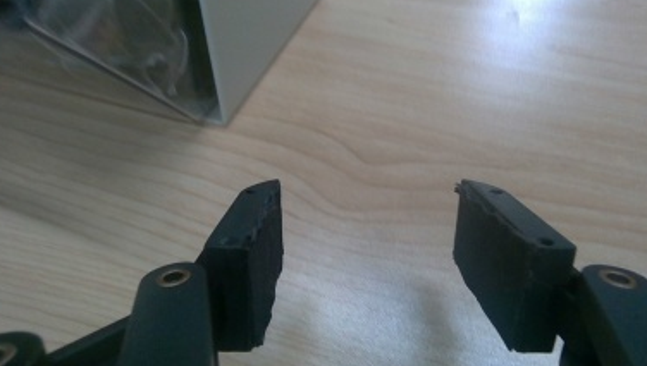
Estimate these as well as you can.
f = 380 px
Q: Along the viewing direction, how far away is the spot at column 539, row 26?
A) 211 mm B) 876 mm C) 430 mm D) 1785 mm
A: A)
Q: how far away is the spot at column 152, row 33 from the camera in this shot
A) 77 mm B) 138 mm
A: B)
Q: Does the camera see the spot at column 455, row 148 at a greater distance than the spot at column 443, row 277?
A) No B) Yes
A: B)
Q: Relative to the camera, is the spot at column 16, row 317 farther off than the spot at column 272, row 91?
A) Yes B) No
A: B)
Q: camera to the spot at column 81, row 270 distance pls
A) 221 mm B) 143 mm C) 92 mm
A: B)
